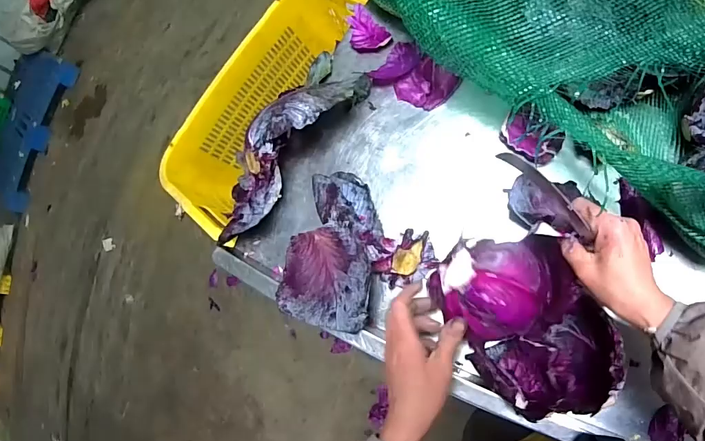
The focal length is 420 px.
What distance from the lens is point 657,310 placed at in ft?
0.845

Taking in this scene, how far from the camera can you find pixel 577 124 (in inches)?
14.36

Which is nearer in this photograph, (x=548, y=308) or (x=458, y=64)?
(x=548, y=308)

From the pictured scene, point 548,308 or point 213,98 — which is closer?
point 548,308

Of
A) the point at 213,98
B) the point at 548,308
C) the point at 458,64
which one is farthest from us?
the point at 213,98

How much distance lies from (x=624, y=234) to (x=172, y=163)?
3.064 ft

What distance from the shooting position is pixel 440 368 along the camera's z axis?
0.346 m

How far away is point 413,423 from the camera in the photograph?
325 mm

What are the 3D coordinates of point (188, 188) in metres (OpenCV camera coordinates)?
(-0.395, -0.077, 0.952)

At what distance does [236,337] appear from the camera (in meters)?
1.432

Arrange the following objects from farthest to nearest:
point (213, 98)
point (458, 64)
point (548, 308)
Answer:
point (213, 98), point (458, 64), point (548, 308)

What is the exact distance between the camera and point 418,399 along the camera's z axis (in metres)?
0.333

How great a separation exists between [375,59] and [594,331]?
441 mm

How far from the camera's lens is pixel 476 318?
0.359m

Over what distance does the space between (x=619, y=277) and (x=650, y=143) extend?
24.4 cm

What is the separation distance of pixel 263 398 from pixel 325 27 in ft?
3.929

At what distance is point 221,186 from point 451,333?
81.2 cm

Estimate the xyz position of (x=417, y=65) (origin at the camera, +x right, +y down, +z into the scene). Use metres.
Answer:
(0.077, -0.199, 0.514)

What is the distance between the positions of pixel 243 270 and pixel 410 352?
257 mm

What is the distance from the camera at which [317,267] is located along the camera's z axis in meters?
0.499

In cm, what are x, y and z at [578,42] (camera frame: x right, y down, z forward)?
(22.4, -19.2, 36.7)

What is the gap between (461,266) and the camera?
36.8 cm
